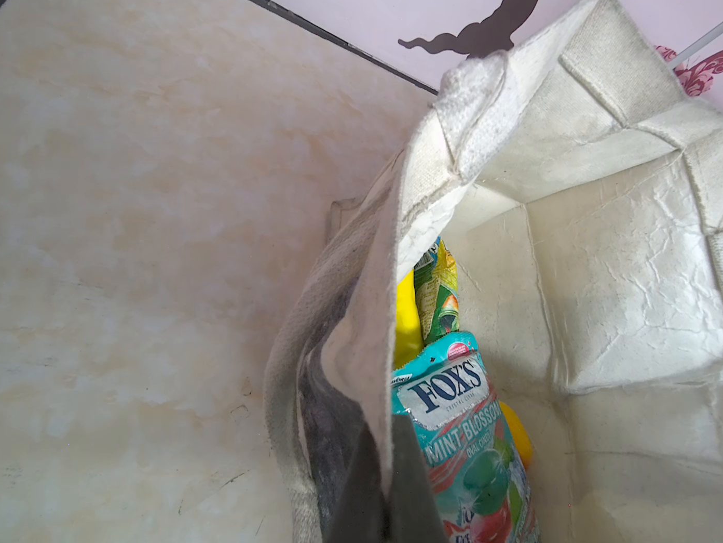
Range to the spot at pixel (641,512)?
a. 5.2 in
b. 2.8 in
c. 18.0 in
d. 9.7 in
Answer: d
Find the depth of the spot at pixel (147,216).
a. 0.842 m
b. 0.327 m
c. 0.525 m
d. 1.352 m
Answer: b
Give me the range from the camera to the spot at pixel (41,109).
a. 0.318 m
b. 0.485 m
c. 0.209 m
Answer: a
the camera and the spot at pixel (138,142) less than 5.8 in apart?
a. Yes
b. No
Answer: b
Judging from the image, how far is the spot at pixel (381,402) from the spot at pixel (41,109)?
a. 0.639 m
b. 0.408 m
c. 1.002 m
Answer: b
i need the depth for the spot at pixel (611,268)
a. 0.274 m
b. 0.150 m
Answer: a
